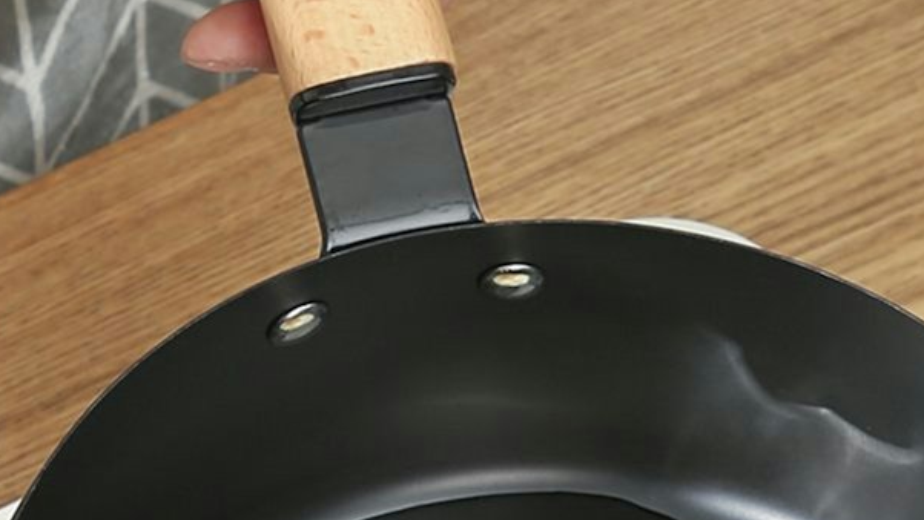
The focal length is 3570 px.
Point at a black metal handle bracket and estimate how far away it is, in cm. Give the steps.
Position in the image: (384, 155)
Endpoints: (359, 75), (407, 232)
Size in the image = sqrt((407 - 359)^2 + (232 - 75)^2) = 164 px
True size ≈ 2.8 cm
Distance = focal length * true size / size in the image = 3570 * 2.8 / 164 = 61.0 cm
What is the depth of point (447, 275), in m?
0.648
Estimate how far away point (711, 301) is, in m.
0.658
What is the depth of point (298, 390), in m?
0.663
